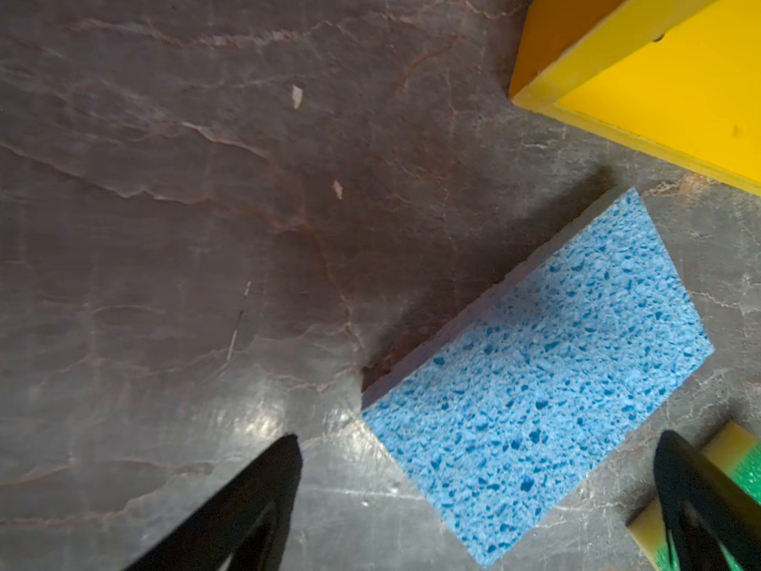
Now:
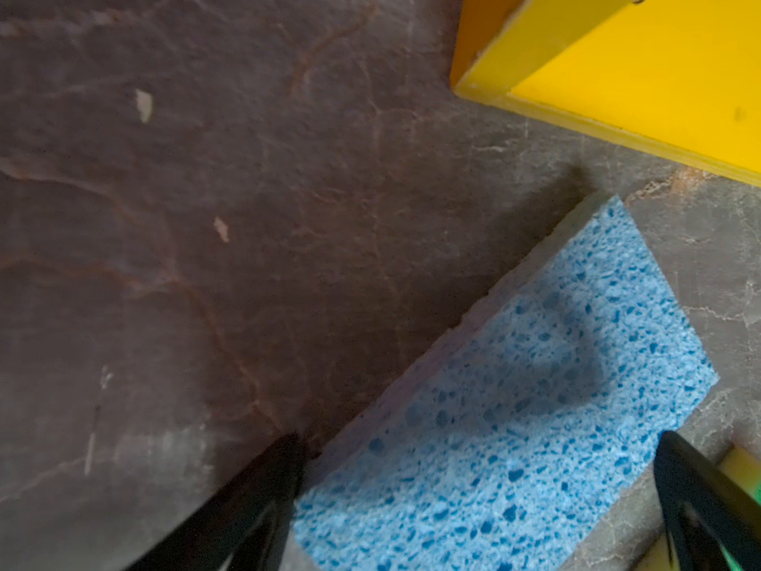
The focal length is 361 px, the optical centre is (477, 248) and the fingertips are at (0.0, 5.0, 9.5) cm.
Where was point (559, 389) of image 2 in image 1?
[580, 338]
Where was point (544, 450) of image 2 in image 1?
[565, 387]
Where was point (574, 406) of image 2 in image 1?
[591, 354]
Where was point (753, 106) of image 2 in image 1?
[750, 126]
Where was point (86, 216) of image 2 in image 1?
[251, 171]
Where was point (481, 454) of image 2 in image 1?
[516, 382]
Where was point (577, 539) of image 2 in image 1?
[588, 469]
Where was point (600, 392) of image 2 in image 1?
[613, 346]
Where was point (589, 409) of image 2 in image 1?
[603, 358]
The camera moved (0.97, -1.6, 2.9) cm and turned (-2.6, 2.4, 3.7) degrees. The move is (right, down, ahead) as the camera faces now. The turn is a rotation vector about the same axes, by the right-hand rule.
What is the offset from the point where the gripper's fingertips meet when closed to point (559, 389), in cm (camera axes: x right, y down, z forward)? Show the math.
Same point in image 1: (580, 338)
Lens distortion: small
With the camera's turn undone = (580, 338) rotated by (2.6, -2.4, -3.7) degrees = (568, 314)
Parallax in y = 314 - 389 = -75 px
Pixels from centre = 314 - 248 = 66 px
Depth = (focal length × move down - pixels from centre × move ahead) / parallax = (361 × (-1.6) - 66 × 2.9) / (-75) = (-577.6 - 191.4) / (-75) = -769 / (-75) = 10.3 cm
Right of the camera ≈ 2.4 cm
Down from the camera ≈ 3.8 cm
Offset = (right, down, depth) - fingertips = (2.4, 3.8, 10.3) - (0.0, 5.0, 9.5) = (2.4, -1.2, 0.8) cm
Between the fingers? maybe
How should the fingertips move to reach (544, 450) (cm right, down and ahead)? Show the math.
Same point in image 1: (565, 387)
Lens distortion: small
With the camera's turn undone = (565, 387) rotated by (2.6, -2.4, -3.7) degrees = (556, 362)
Parallax in y = 362 - 450 = -88 px
Pixels from centre = 362 - 248 = 114 px
Depth = (focal length × move down - pixels from centre × move ahead) / parallax = (361 × (-1.6) - 114 × 2.9) / (-88) = (-577.6 - 330.6) / (-88) = -908.2 / (-88) = 10.3 cm
Right of the camera ≈ 1.9 cm
Down from the camera ≈ 5.4 cm
Offset = (right, down, depth) - fingertips = (1.9, 5.4, 10.3) - (0.0, 5.0, 9.5) = (1.9, 0.4, 0.8) cm
Between the fingers? maybe
